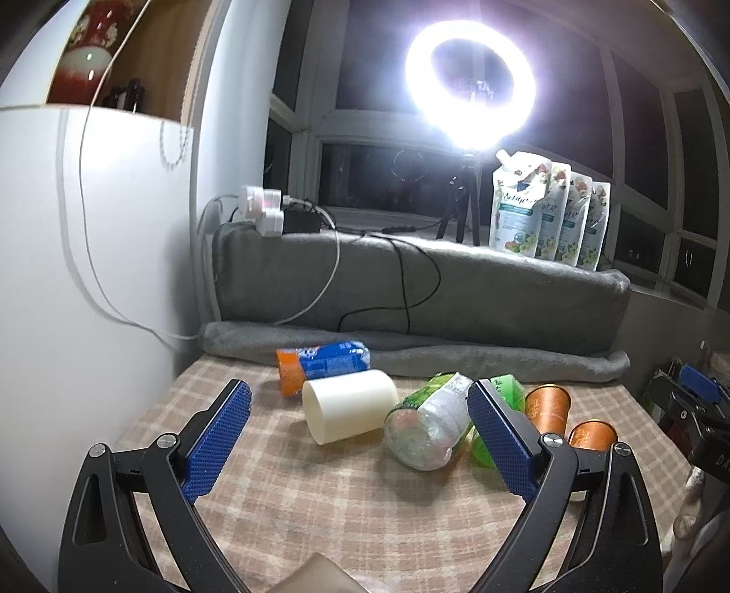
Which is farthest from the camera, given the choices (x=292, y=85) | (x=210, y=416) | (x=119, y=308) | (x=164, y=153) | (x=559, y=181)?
(x=292, y=85)

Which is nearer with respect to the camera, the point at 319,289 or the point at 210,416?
the point at 210,416

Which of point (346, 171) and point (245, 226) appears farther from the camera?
point (346, 171)

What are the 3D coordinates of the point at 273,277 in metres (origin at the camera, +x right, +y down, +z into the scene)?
(-0.142, -0.042, 0.443)

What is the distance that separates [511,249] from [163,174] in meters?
0.65

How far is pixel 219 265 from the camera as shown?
1.421 ft

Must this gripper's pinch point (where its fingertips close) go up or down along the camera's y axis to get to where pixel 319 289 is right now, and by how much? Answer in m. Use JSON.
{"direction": "up", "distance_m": 0.057}

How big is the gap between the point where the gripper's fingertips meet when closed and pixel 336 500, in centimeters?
18.1

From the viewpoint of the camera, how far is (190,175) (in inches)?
15.28

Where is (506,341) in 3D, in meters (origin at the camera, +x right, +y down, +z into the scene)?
(0.258, 0.067, 0.448)

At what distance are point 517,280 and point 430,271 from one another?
0.499 ft

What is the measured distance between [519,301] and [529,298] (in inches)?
0.78

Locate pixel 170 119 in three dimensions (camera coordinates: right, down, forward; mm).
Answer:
(-326, -315, 320)

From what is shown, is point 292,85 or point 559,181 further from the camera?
point 292,85

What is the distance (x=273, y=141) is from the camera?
0.90 metres

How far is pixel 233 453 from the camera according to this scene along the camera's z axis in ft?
0.84

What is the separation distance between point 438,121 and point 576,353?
21.00 inches

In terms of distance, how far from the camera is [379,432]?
0.32 meters

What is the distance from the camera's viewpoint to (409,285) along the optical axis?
42.7 centimetres

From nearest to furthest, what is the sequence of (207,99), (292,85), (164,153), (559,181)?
(164,153)
(207,99)
(559,181)
(292,85)

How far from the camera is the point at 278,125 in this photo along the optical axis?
0.84m

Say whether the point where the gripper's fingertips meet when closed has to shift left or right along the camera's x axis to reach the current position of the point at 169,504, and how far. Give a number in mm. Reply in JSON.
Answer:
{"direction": "left", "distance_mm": 44}

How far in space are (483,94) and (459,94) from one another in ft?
0.22

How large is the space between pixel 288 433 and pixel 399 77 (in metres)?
1.30

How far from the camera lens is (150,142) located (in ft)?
0.88

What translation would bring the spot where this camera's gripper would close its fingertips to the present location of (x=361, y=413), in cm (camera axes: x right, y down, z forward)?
(0.2, 8.1, 15.1)

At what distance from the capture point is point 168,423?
10.61 inches
